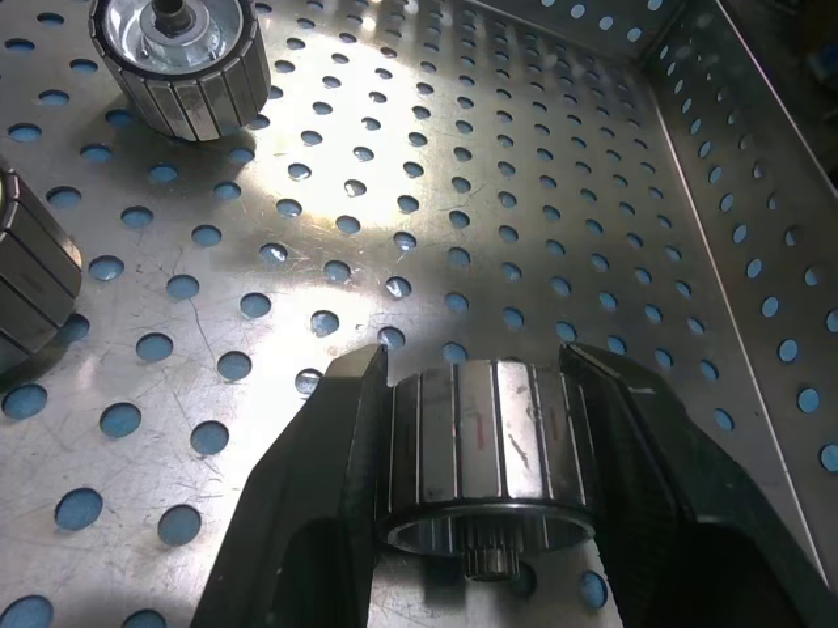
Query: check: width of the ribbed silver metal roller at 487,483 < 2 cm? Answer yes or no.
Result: No
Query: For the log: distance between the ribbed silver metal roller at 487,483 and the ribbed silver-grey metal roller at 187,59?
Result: About 12.1 cm
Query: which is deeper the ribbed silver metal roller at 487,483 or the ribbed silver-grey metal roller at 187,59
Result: The ribbed silver-grey metal roller
